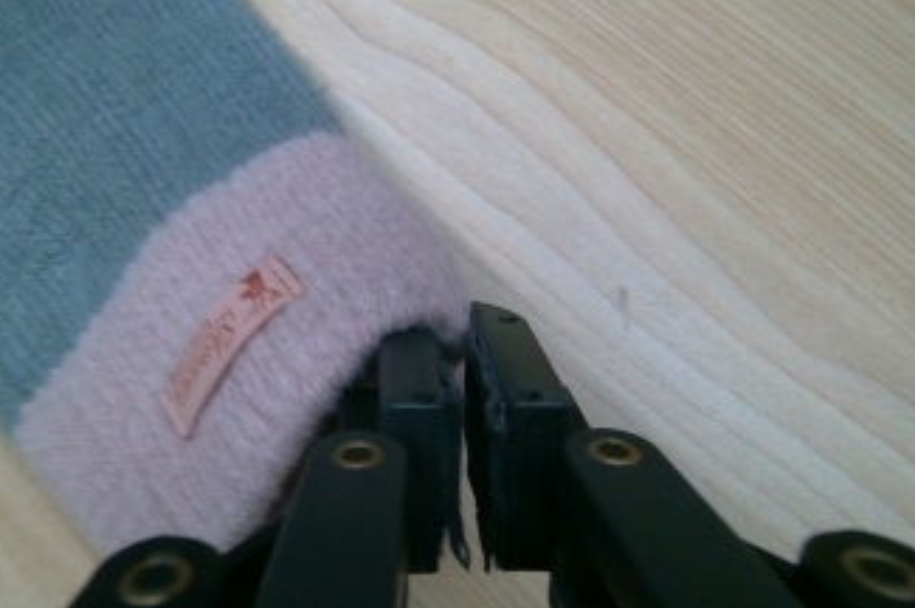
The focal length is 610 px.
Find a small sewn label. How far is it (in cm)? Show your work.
Position in the image: (266, 291)
Opposite edges: (169, 415), (284, 265)
Size in pixels = sqrt((284 - 169)^2 + (415 - 265)^2) = 189 px
Real size ≈ 2.9 cm
Distance = focal length * real size / size in pixels = 610 * 2.9 / 189 = 9.4 cm
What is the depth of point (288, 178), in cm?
11.6
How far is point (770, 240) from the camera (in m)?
0.147
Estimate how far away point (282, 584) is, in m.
0.051
